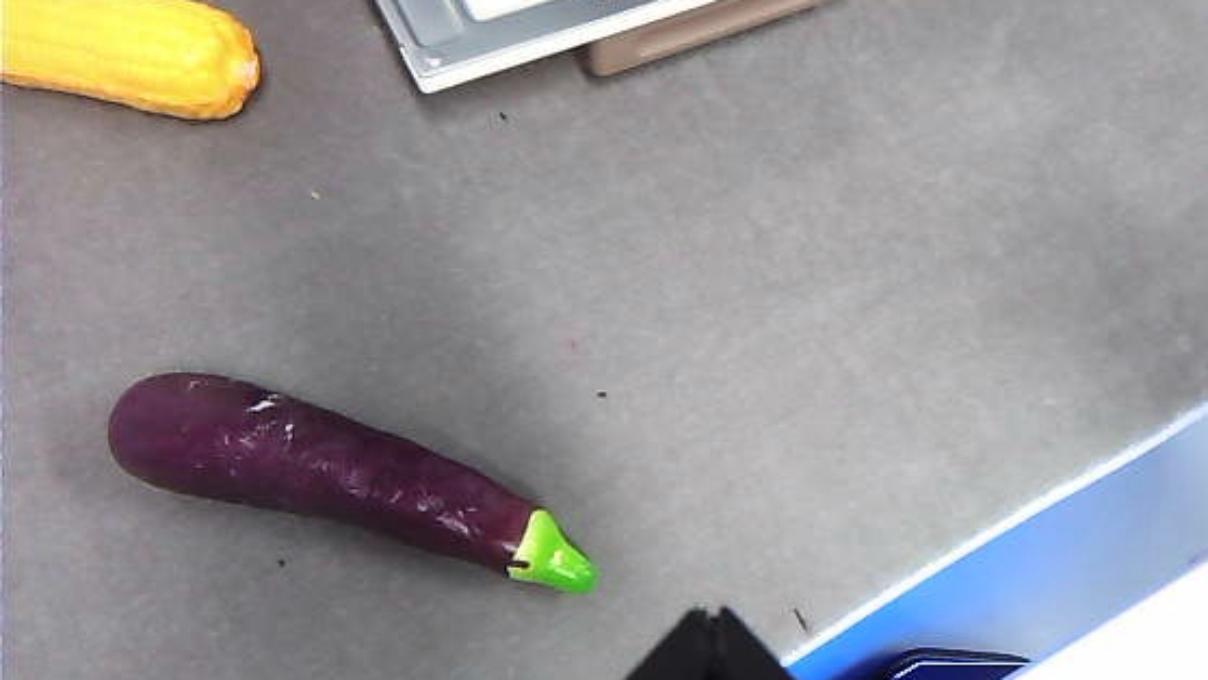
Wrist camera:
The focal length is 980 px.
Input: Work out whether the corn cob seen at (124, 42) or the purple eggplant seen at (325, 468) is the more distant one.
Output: corn cob
